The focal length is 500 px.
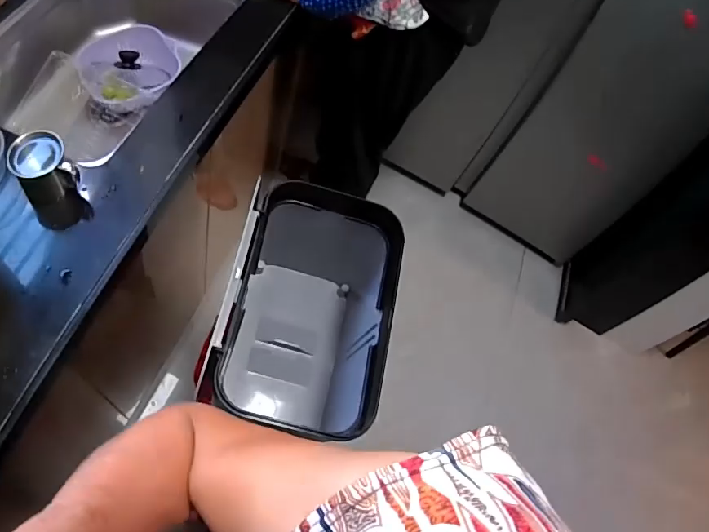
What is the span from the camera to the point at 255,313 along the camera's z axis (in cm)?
85.2

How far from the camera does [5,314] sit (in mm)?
485

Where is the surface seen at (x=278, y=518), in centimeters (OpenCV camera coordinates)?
(-3.0, 12.5, 22.6)

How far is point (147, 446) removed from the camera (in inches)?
10.00

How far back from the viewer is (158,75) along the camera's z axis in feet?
2.976

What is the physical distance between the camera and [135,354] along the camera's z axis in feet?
3.658

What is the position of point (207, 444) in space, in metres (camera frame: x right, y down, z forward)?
(-0.086, 0.111, 0.287)

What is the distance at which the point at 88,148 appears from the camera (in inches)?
32.04

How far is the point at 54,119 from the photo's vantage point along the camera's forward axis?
82.8 cm

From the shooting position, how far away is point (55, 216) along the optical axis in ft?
1.933

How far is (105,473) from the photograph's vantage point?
21.9cm
